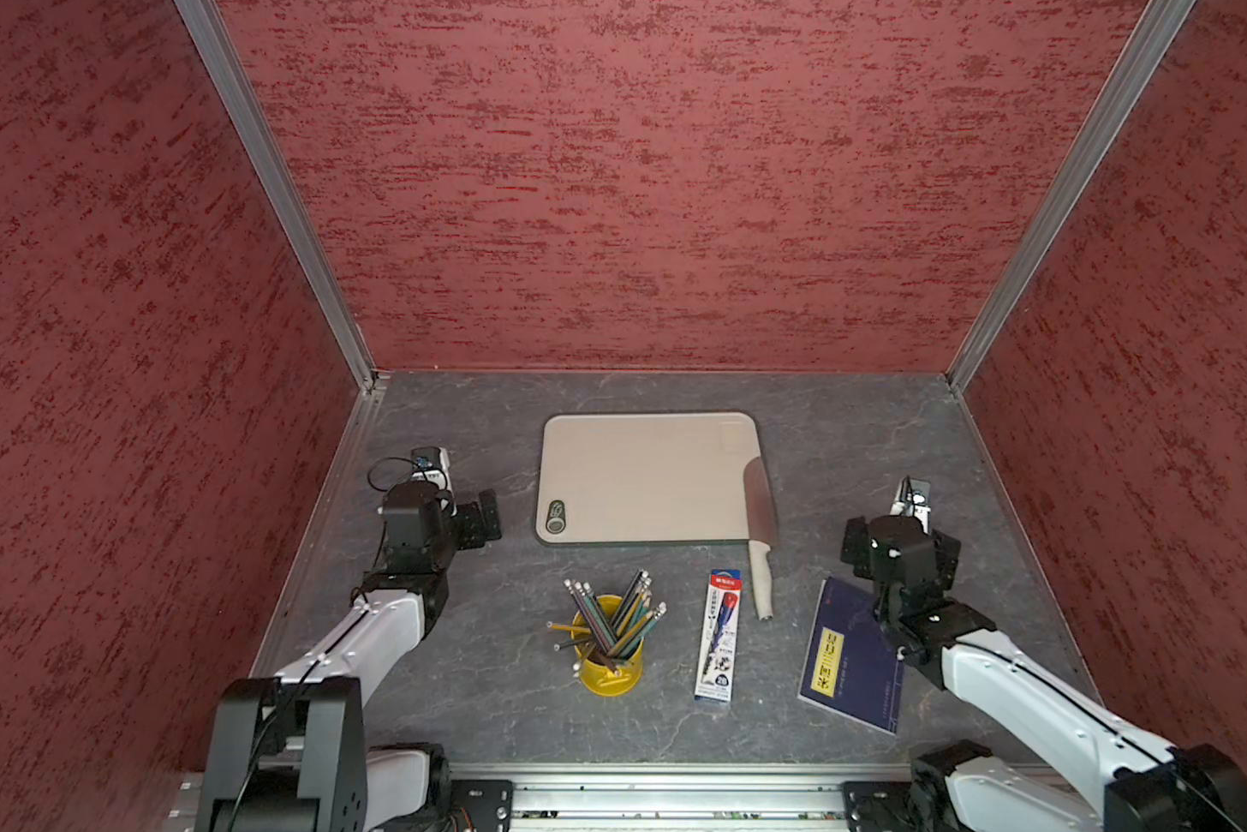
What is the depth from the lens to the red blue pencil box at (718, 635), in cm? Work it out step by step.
Opposite edges: (711, 701), (726, 569)
Actual span ≈ 19.1 cm
Apparent span = √((726 − 711)² + (701 − 569)²) = 133 px
Focal length ≈ 620 px
Distance from the camera = focal length × actual span / apparent span = 620 × 19.1 / 133 = 89.0 cm
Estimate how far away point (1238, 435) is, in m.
0.694
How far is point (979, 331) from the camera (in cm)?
116.4
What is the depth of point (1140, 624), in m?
0.826
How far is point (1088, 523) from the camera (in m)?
0.921
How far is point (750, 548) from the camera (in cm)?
97.8
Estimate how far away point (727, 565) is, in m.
0.970
